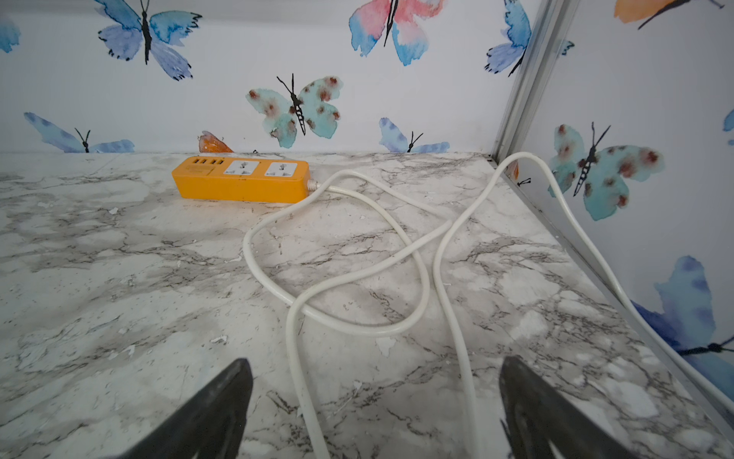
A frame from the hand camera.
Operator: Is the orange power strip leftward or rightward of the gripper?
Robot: left
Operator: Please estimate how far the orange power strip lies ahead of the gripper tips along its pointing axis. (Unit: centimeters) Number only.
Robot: 23.6
